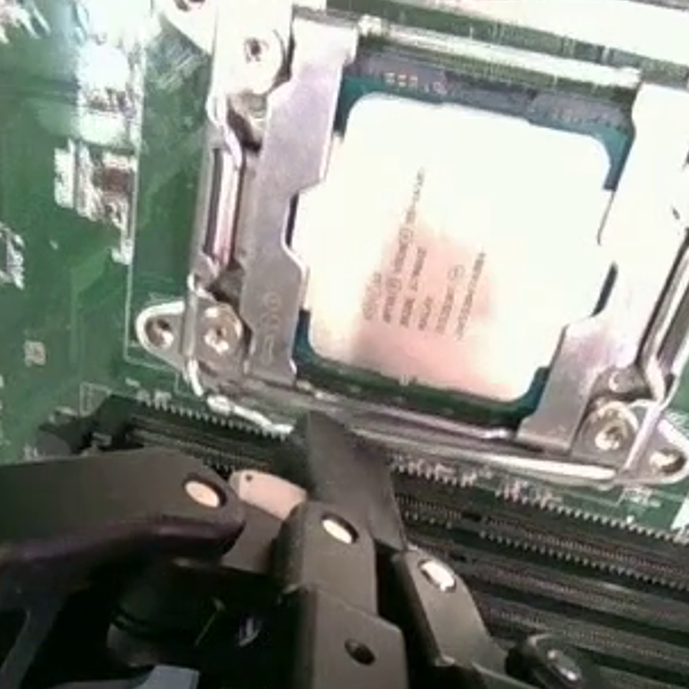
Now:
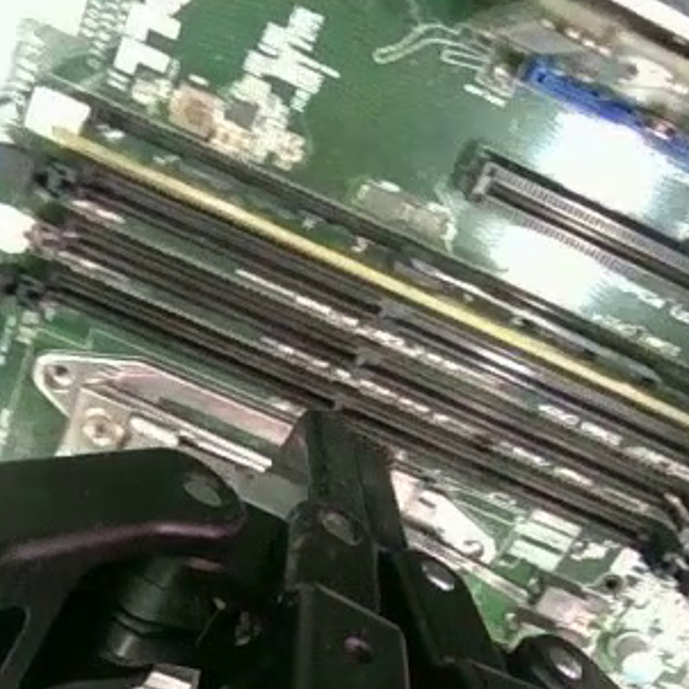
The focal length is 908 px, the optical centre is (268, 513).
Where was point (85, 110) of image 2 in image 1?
out of view
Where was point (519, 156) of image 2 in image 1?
out of view
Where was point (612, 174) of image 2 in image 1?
out of view
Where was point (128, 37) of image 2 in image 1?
out of view
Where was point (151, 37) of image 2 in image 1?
out of view
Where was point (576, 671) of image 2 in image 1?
on the gripper
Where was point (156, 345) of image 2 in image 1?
out of view
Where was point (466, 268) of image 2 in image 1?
out of view
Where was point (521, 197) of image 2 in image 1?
out of view
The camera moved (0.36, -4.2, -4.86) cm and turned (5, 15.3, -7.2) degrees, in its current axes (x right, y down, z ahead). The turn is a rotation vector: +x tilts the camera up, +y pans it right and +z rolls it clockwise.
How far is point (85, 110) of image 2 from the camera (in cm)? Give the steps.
Same point in image 1: out of view, so can't triangulate
Depth: about 14.6 cm
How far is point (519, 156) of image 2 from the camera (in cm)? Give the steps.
Same point in image 1: out of view, so can't triangulate
Depth: about 16.0 cm
